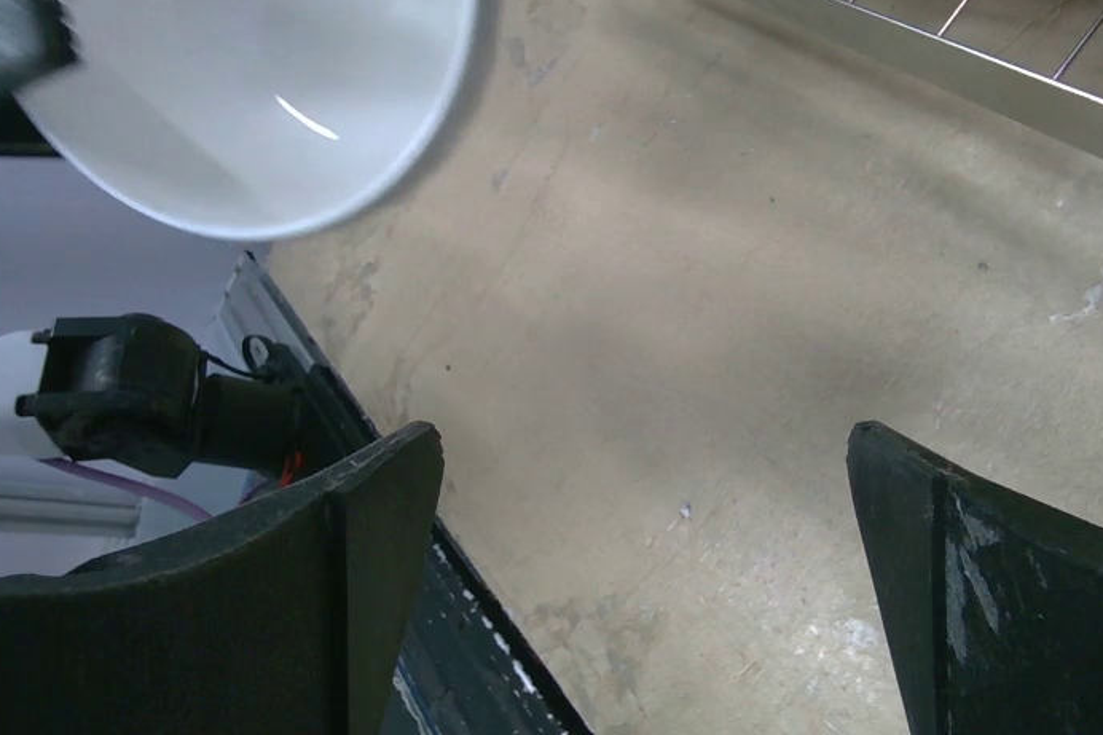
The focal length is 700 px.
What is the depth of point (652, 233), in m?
0.32
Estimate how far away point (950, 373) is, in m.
0.22
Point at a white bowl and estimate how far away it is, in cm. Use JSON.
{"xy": [247, 109], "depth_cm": 17.8}
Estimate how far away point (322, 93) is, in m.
0.18
